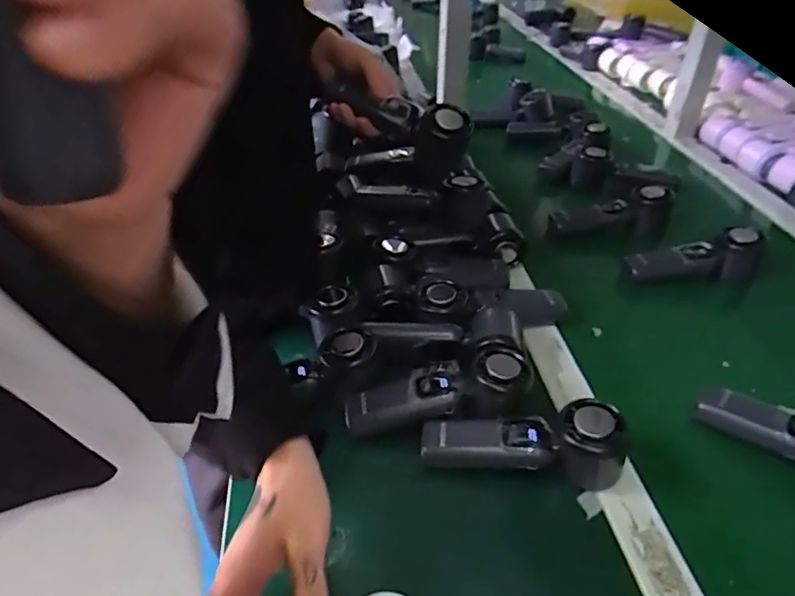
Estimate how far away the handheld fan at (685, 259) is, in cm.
68.1
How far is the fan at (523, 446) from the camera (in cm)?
45.5
